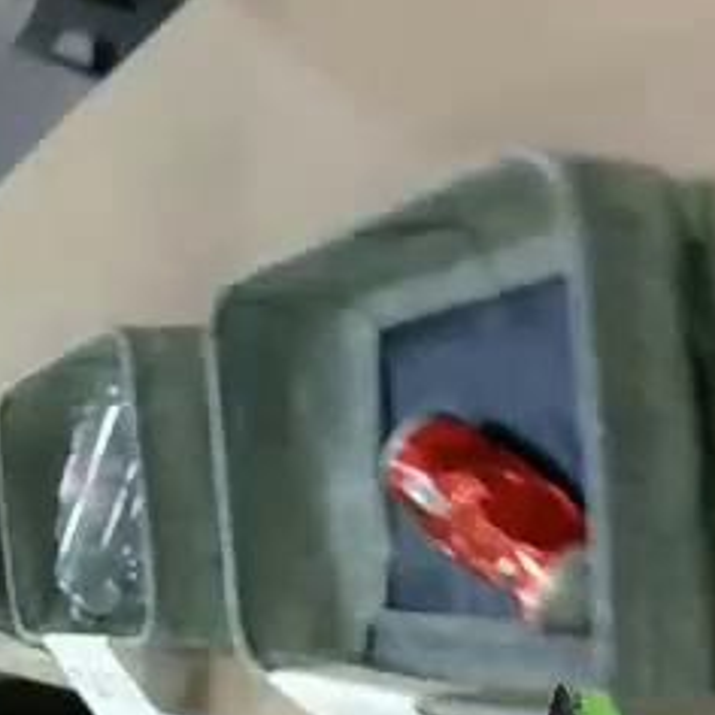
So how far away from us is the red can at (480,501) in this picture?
20 inches
